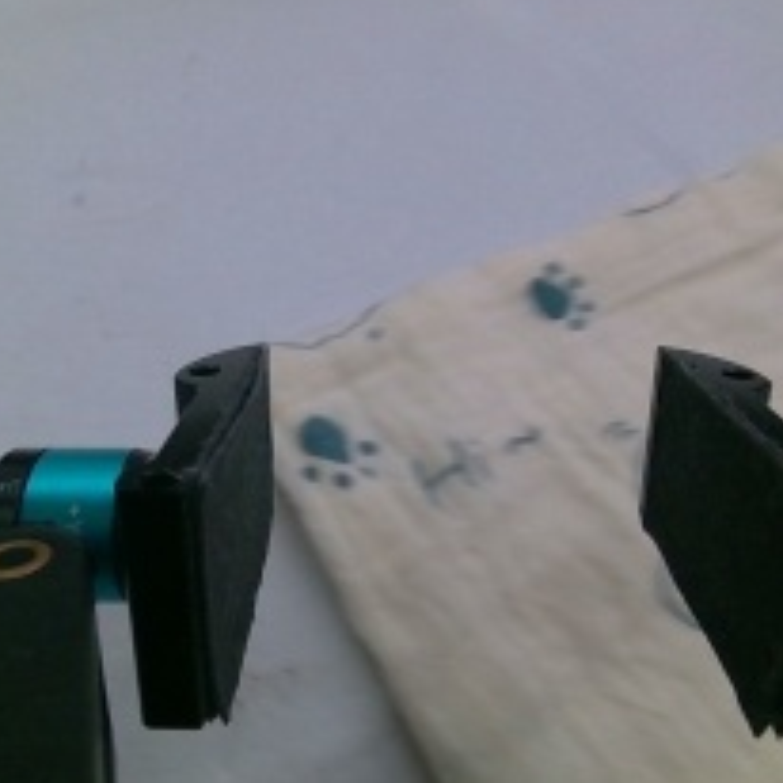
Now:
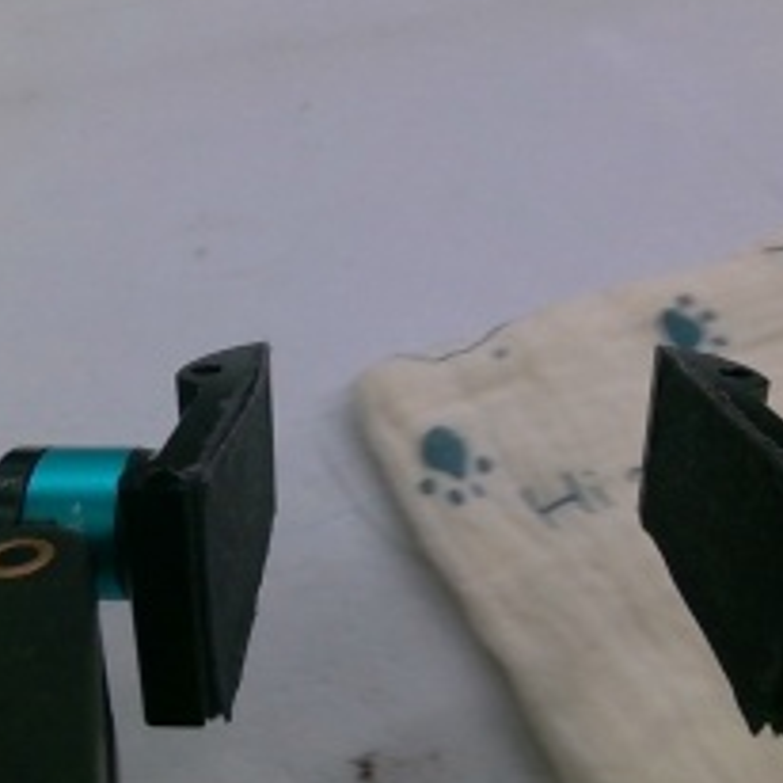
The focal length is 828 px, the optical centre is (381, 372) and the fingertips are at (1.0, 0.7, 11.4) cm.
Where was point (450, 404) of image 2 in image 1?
[327, 390]
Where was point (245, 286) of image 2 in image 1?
[129, 249]
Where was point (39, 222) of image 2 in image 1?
out of view
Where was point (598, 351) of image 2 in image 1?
[472, 324]
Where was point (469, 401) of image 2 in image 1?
[346, 385]
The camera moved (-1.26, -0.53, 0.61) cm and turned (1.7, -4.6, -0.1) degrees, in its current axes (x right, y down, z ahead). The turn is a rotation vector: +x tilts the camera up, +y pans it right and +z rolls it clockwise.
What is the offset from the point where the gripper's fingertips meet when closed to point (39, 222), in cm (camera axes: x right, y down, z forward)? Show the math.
In image 1: out of view, so can't triangulate
Depth by eye ≈ 18.4 cm
Right of the camera = (x − centre x) × depth ÷ focal length = (39 − 381) × 18.4 ÷ 828 = -7.6 cm
Down from the camera = (y − centre y) × depth ÷ focal length = (222 − 372) × 18.4 ÷ 828 = -3.3 cm
From the fingertips = (right, down, depth) − fingertips = (-7.6, -3.3, 18.4) − (1.0, 0.7, 11.4) = (-8.6, -4.0, 7.0) cm
Between the fingers? no
